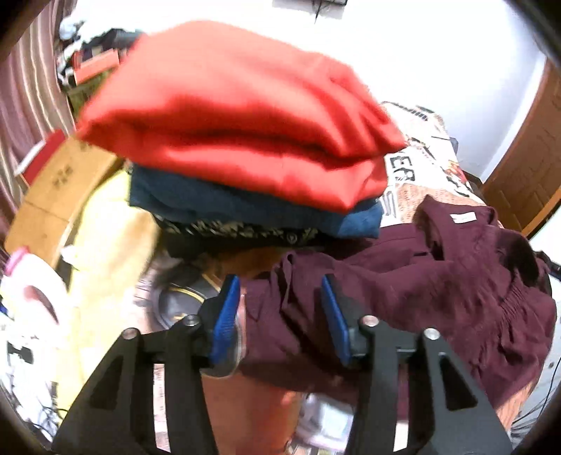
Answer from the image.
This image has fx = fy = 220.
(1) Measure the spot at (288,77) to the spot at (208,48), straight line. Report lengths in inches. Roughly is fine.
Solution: About 2in apart.
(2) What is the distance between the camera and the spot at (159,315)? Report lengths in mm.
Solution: Looks like 205mm.
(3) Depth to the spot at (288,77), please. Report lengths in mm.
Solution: 115mm from the camera.
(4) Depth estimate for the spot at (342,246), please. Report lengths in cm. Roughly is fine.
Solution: 24cm from the camera.
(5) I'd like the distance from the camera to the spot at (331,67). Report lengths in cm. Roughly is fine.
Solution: About 14cm.
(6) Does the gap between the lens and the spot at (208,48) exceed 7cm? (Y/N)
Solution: Y
